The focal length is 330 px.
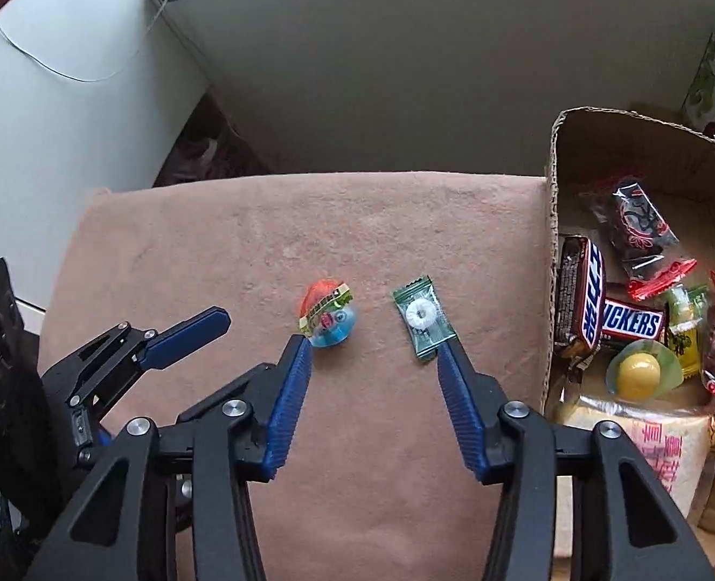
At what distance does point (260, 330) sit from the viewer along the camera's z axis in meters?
0.229

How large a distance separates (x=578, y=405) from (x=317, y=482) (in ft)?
0.509

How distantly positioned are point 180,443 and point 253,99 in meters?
0.813

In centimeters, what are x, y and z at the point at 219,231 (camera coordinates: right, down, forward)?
(-12.2, -5.0, 27.1)

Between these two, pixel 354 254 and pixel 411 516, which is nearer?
pixel 411 516

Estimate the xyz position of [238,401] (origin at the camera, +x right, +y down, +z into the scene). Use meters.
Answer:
(-0.032, 0.030, 0.082)

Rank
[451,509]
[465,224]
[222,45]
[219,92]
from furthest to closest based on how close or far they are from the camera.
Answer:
[219,92] > [222,45] > [465,224] > [451,509]

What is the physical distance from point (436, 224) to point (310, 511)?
0.679ft

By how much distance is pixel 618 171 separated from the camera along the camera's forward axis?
15.7 cm

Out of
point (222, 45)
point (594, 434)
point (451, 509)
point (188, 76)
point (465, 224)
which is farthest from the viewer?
point (188, 76)

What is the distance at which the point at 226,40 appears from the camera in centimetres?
51.0

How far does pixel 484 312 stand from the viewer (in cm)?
18.7

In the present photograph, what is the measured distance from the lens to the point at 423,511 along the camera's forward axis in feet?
0.528

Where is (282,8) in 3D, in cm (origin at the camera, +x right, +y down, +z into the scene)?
(-14.6, -50.5, 43.2)

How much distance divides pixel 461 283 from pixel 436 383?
0.062m

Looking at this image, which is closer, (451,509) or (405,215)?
(451,509)

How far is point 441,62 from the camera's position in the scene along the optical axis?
505 mm

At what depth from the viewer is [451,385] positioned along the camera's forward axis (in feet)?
0.338

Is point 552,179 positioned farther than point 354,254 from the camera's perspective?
No

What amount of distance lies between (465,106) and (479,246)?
55.9cm

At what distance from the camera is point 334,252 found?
0.754 feet

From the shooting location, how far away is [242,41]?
1.681ft

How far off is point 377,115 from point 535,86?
35.9 centimetres
